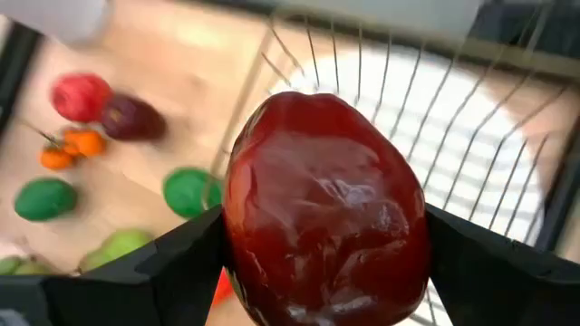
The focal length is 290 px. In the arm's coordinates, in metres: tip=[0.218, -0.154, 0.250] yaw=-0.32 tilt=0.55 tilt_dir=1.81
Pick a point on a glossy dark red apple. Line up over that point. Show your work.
Glossy dark red apple: at (325, 208)
Where the gripper would land: (319, 214)
Gap right in the picture ≈ 0.009 m
Gap up in the picture ≈ 0.004 m
Picture right, in the arm's axes = (cos(yaw), sin(yaw)) = (cos(-0.32), sin(-0.32)) = (0.949, -0.315)
Picture up, in the arm's axes = (-sin(yaw), cos(yaw)) = (0.315, 0.949)
Move = gap right × picture right + gap up × picture up = 0.009 × (0.949, -0.315) + 0.004 × (0.315, 0.949) = (0.010, 0.001) m
New position = tip + move = (0.218, -0.154) + (0.010, 0.001) = (0.228, -0.153) m
Length of the move = √(0.010² + 0.001²) = 0.010 m
Lined up before moving (within 0.02 m)? 0.010 < 0.02, so yes
